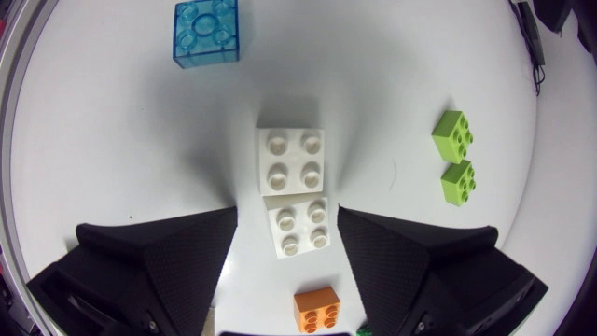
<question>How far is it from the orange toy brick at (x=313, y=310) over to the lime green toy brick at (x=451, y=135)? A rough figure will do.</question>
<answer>0.16 m</answer>
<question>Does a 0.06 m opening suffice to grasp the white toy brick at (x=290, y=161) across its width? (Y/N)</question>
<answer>Y</answer>
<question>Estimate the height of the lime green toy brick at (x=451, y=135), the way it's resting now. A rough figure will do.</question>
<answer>0.02 m</answer>
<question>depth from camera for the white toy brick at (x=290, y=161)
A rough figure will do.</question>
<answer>0.10 m</answer>
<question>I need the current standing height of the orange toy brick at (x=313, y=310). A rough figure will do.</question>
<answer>0.02 m</answer>
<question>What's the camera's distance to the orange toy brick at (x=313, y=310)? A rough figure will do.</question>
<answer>0.12 m</answer>
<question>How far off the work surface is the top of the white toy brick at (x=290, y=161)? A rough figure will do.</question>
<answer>0.02 m</answer>
